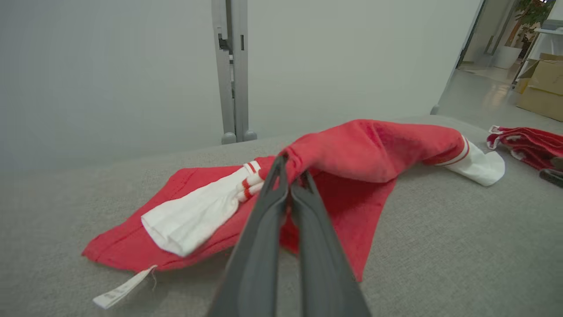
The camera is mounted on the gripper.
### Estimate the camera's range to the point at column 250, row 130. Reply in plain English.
The estimated depth of the point at column 250, row 130 from the camera is 26.2 in.

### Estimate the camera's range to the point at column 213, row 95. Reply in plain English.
The estimated depth of the point at column 213, row 95 from the camera is 22.1 in.

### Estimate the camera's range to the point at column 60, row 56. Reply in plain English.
The estimated depth of the point at column 60, row 56 from the camera is 15.4 in.

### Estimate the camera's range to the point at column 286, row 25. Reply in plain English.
The estimated depth of the point at column 286, row 25 from the camera is 21.6 in.

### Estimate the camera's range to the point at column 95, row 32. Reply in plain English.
The estimated depth of the point at column 95, row 32 from the camera is 15.7 in.

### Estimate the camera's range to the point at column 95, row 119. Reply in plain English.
The estimated depth of the point at column 95, row 119 from the camera is 18.6 in.

